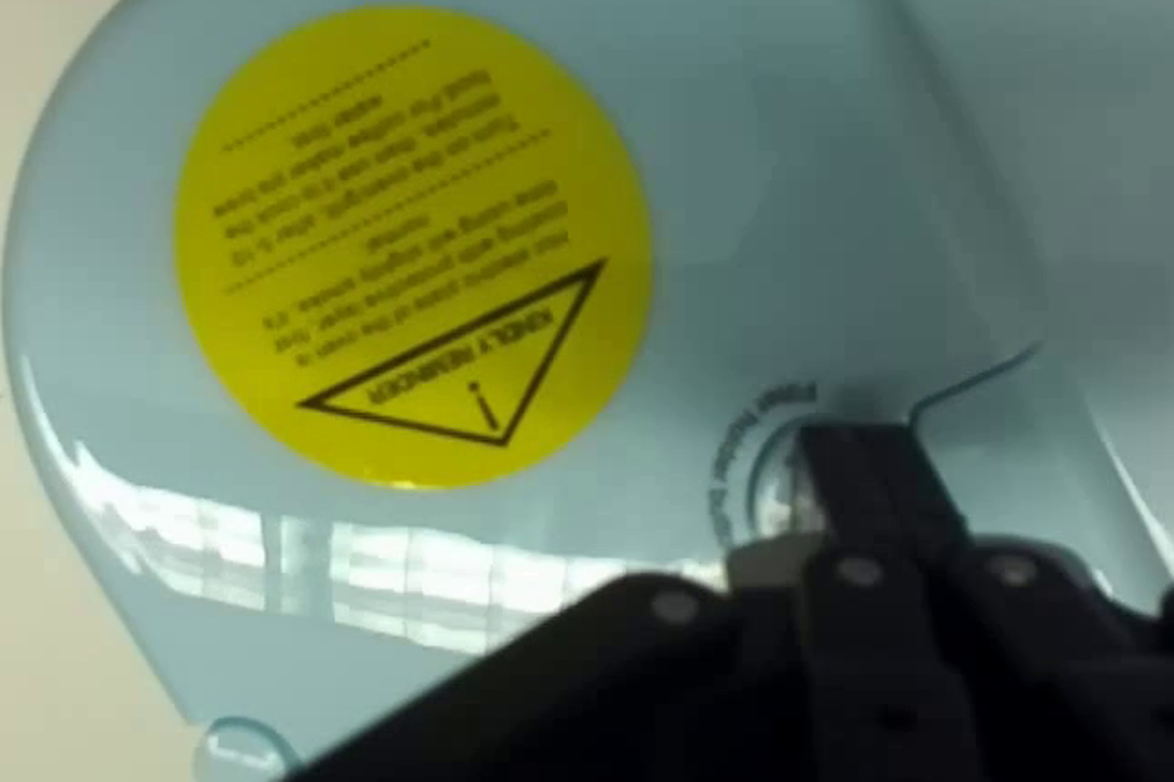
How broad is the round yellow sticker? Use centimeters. 6.7 centimetres
